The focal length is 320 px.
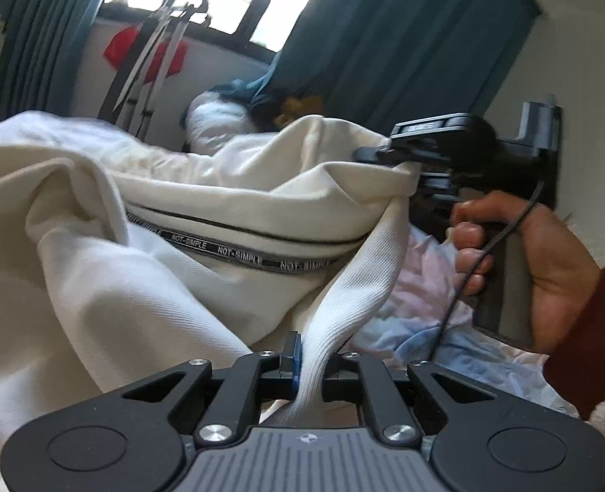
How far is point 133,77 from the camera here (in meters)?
0.722

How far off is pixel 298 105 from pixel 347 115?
1.436 feet

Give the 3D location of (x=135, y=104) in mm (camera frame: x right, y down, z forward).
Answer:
(-741, -632, 1140)

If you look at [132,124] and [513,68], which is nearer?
[132,124]

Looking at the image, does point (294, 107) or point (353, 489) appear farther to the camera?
point (294, 107)

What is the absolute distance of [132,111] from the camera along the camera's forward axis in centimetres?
114.9

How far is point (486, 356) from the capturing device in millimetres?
564

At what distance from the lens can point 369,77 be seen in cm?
150.1

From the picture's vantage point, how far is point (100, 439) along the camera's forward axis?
0.152ft

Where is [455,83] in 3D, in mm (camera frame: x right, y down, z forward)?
(933, -1023, 1579)

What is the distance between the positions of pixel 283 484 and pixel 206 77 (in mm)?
1691

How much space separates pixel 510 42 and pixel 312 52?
4.681 ft

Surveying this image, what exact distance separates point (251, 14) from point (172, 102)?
67.3 cm

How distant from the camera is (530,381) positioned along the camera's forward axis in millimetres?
563

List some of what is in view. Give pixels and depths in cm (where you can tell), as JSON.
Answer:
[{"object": "bed", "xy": [454, 343], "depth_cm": 52.9}, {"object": "printed band", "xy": [230, 251]}, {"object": "cream garment", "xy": [204, 207]}]

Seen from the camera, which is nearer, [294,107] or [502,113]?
[294,107]

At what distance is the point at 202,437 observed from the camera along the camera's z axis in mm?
54

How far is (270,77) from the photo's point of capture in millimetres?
1312
